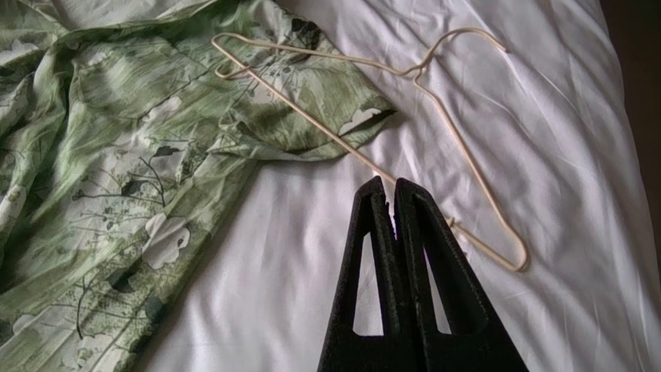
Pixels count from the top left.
The spot at pixel (84, 89) appears at a camera distance of 19.5 inches.
From the viewpoint of this photo, the spot at pixel (330, 277) is 14.7 inches away.
The picture puts the spot at pixel (197, 227) at a depth of 15.6 inches.
Between the spot at pixel (613, 300) and the spot at pixel (19, 103), the one lying at greater depth is the spot at pixel (19, 103).
